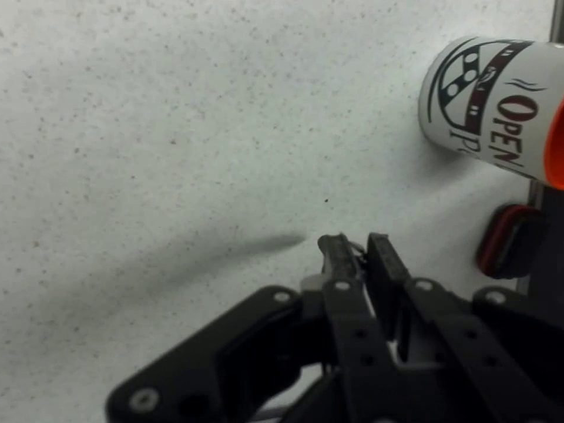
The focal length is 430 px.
For this image, determine the depth of pixel (437, 141). Round it.
It's about 0.31 m away.
Has pixel (51, 35) got more than 0.27 m of space between it and the camera? True or false?
false
How far from pixel (126, 28) is pixel (174, 355)? Round it.
Somewhere around 0.16 m.
